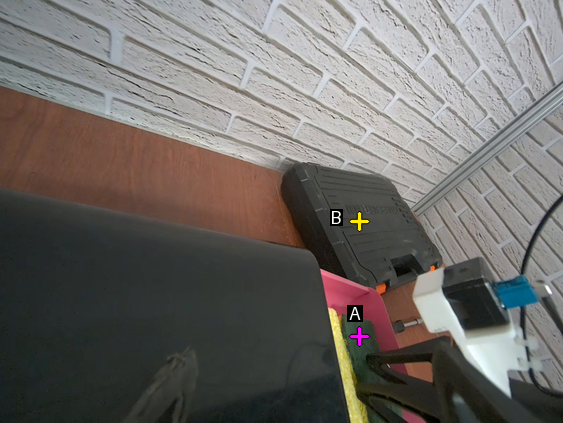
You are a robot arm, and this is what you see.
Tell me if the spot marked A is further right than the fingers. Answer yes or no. yes
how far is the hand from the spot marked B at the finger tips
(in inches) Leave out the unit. 15.2
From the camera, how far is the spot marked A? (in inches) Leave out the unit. 10.2
